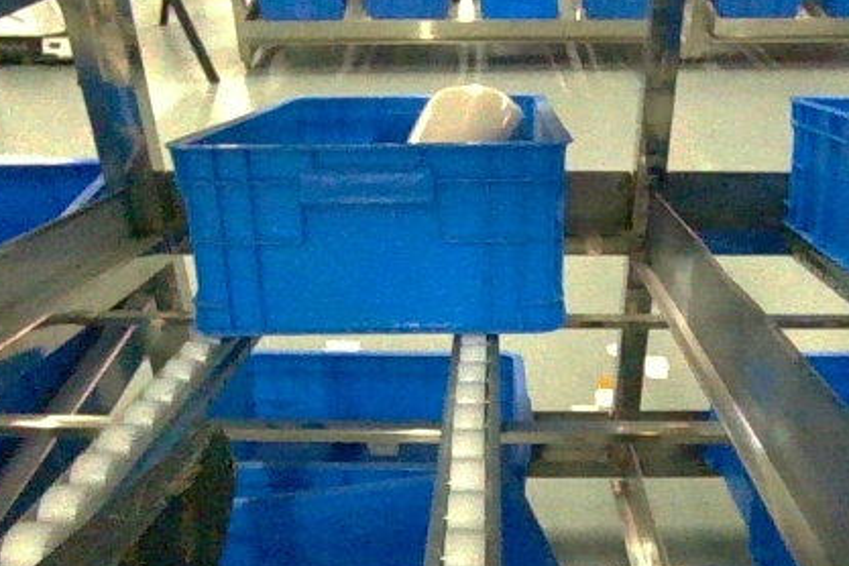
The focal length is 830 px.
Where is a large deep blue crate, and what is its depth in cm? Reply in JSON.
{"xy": [330, 224], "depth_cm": 65.7}
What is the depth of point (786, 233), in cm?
106.3
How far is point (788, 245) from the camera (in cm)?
105.8
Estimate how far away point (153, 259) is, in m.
1.04
